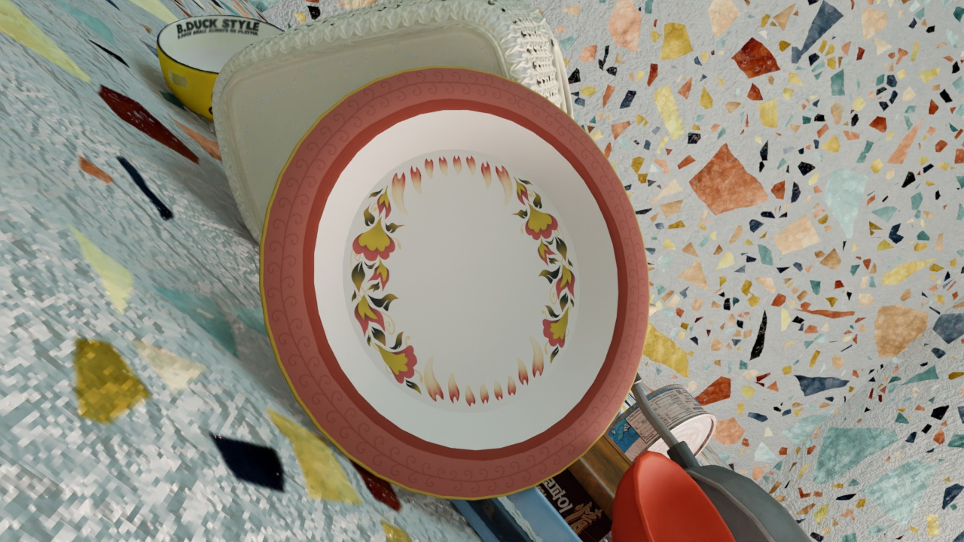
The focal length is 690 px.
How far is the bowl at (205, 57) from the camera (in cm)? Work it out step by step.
Edge pixels: (264, 21), (192, 111)
True span ≈ 10.2 cm
Span in pixels = √((264 - 192)² + (111 - 21)²) = 115 px
Distance = focal length · true span / span in pixels = 690 · 10.2 / 115 = 61.2 cm
